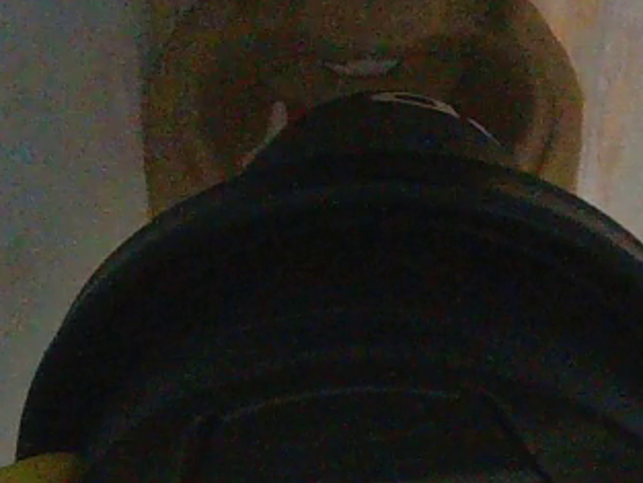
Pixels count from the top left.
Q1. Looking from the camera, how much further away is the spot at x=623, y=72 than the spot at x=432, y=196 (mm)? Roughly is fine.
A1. About 88 mm.

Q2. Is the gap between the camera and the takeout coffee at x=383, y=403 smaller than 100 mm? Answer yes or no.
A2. Yes.

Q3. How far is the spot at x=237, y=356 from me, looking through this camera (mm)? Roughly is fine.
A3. About 74 mm.

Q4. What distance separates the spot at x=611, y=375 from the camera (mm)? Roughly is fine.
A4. About 76 mm.

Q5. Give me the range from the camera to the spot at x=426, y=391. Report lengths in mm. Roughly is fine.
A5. About 71 mm.

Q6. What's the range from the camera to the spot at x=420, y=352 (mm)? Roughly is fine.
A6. About 70 mm.

